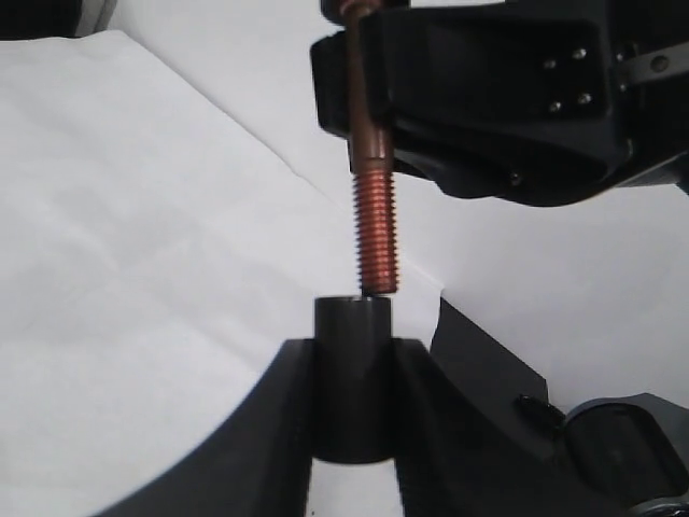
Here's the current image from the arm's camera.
depth offset the spot at pixel (167, 233) relative to the sleeve at (352, 372): 399 mm
camera-to-spot at pixel (218, 116) distance: 742 mm
distance from camera to the bolt at (374, 215): 118 mm
the spot at pixel (125, 170) camera distance: 537 mm
the spot at pixel (233, 236) depth: 560 mm
d(the sleeve at (352, 372), the bolt at (374, 215)): 34 mm
the spot at pixel (347, 479) distance to camera: 416 mm
lens-to-spot at pixel (109, 424) distance: 342 mm
